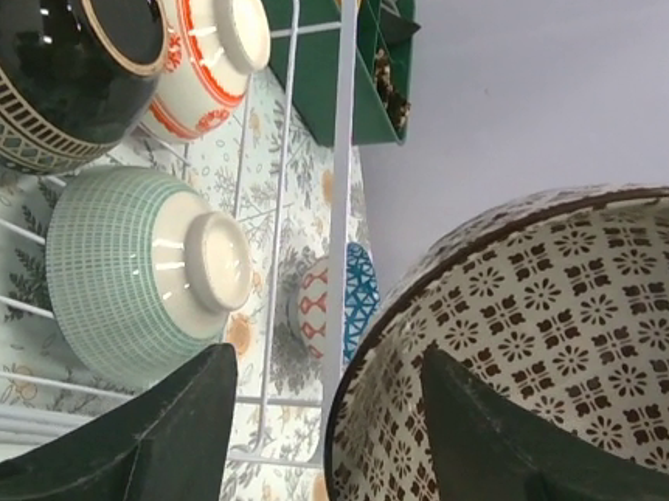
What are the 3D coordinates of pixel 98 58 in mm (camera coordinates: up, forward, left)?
(70, 223, 86)

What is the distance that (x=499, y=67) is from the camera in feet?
2.360

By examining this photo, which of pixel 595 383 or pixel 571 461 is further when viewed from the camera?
pixel 595 383

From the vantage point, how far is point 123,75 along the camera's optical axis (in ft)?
0.767

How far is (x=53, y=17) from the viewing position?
0.212 m

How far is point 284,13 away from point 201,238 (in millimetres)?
270

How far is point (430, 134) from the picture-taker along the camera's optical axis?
754 millimetres

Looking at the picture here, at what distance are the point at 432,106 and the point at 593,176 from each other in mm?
205

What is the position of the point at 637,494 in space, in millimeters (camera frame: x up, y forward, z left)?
(-25, 61, -31)

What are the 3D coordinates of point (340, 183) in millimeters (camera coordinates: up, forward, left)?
(38, 355, -4)

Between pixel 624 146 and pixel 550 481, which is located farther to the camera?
pixel 624 146

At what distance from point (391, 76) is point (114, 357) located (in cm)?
48.1

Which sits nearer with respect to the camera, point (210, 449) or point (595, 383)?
point (210, 449)

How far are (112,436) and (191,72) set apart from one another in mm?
269

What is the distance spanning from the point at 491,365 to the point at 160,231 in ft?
0.528

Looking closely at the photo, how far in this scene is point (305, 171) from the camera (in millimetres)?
591

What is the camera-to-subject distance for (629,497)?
0.059 meters

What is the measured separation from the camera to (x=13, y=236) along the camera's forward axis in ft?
0.908

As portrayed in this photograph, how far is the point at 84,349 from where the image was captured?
0.264m

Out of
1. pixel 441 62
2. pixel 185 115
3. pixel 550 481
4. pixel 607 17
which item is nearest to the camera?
pixel 550 481

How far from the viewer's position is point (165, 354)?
27.6 centimetres

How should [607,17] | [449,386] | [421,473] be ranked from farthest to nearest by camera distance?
[607,17] → [421,473] → [449,386]

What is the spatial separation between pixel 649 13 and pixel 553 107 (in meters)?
0.133
